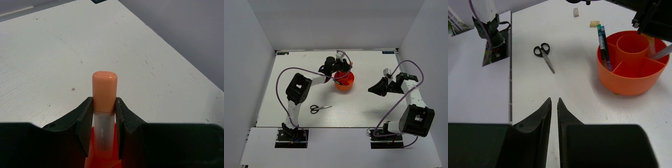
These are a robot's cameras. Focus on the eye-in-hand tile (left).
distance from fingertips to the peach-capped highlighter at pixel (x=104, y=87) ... 0.021 m.
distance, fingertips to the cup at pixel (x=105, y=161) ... 0.072 m.
